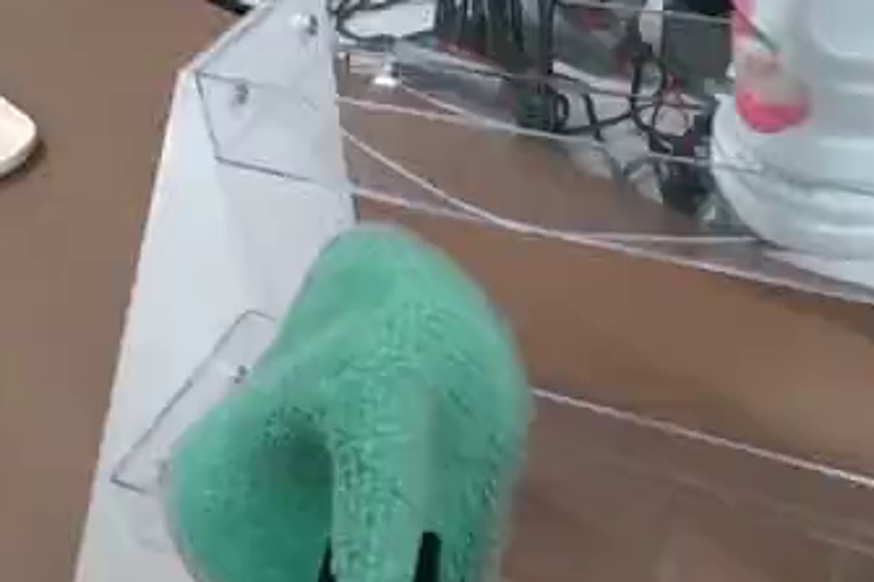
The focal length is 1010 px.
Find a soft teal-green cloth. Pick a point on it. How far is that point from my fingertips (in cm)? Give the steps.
Where the fingertips would meet: pixel (391, 577), depth ≈ 15.6 cm
Soft teal-green cloth: pixel (371, 434), depth ≈ 14.3 cm
Ahead = object depth − fingertip depth = 14.3 − 15.6 = -1.3 cm
Right of the fingertips ≈ -0.2 cm
Down from the fingertips ≈ -2.5 cm
Straight-line distance = √(ahead² + right² + down²) = √((-1.3)² + (-0.2)² + (-2.5)²) = 2.8 cm
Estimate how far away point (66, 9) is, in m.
0.80
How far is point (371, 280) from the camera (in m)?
0.17
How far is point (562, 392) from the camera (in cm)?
47.0
